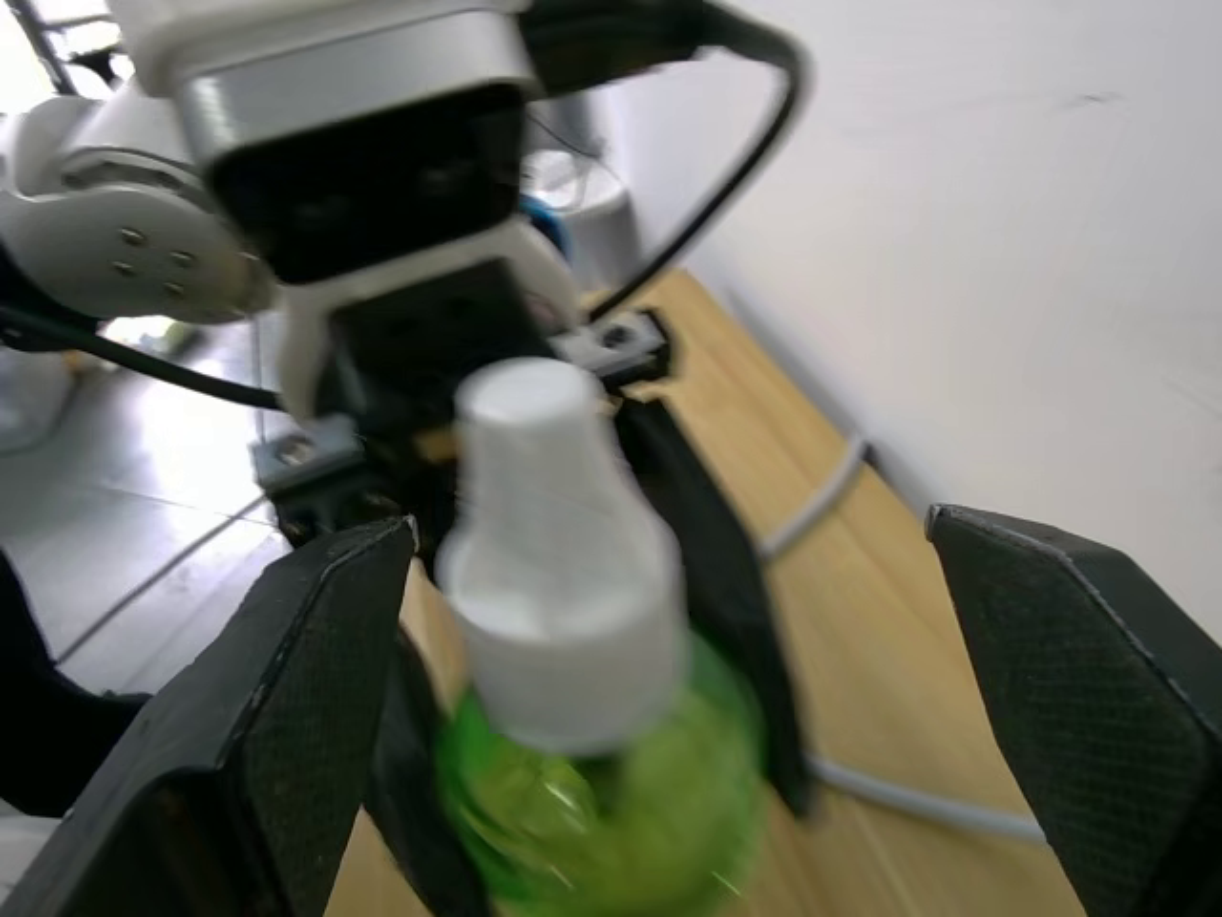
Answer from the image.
Sorting by position in the frame with the highest in the image listed first, which of the green bottle near (600, 763) or the white cap near (558, 564) comes first? the white cap
If the image were displayed upside down on a monitor, which of the white cap near (558, 564) or the green bottle near (600, 763) would a viewer see further down the screen? the white cap
